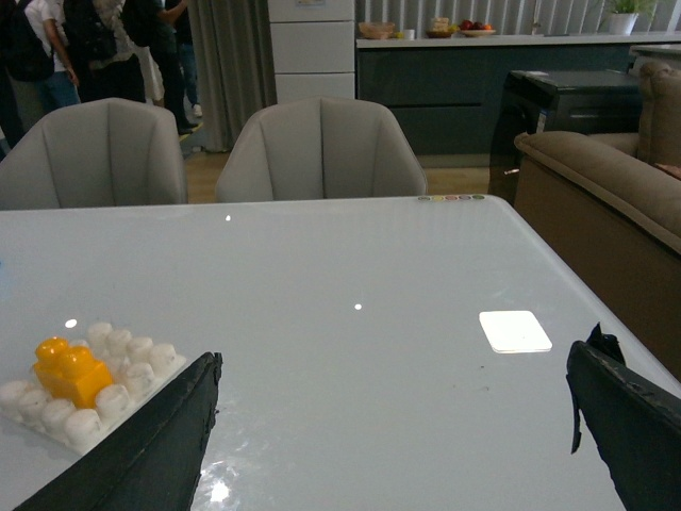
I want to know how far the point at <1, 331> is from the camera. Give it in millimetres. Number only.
524

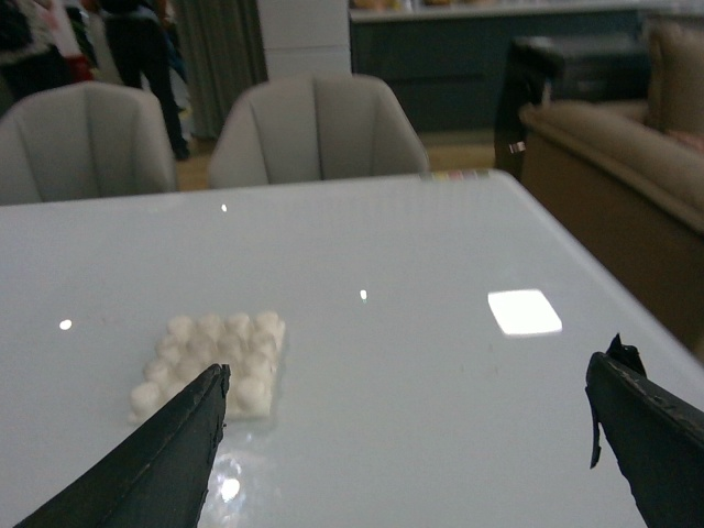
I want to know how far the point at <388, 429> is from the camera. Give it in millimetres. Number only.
384

